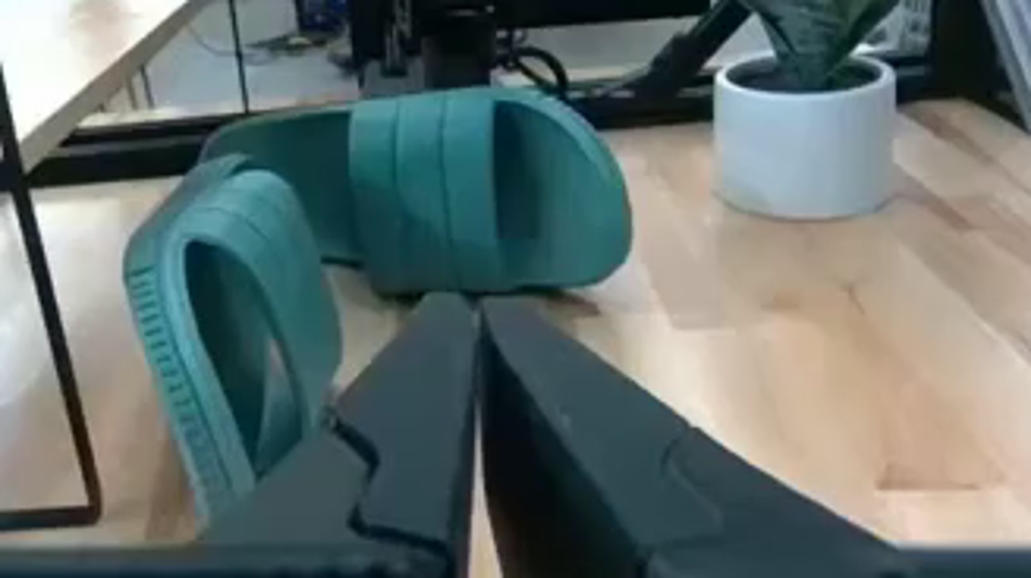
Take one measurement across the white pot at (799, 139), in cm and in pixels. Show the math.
Actual size: about 8.7 cm
Opposite edges: (715, 138), (891, 138)
Size in pixels = 891 - 715 = 176 px
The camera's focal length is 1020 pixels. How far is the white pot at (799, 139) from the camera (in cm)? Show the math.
Depth = focal length * actual size / size in pixels = 1020 * 8.7 / 176 = 50.4 cm
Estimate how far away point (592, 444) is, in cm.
7.1
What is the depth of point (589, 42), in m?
0.77
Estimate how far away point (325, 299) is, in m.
0.40
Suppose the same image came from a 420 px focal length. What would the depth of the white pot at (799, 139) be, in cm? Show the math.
Depth = focal length * actual size / size in pixels = 420 * 8.7 / 176 = 20.8 cm
